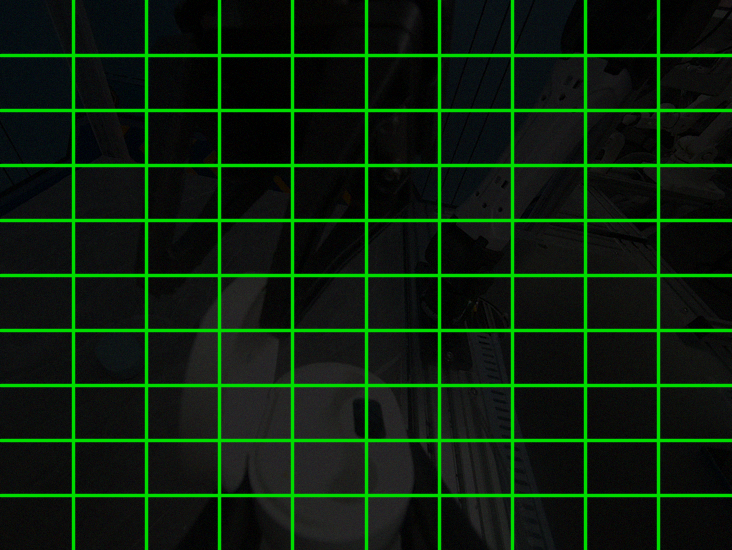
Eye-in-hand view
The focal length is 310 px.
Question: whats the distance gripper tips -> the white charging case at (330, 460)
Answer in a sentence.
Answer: That's about 2.4 cm.

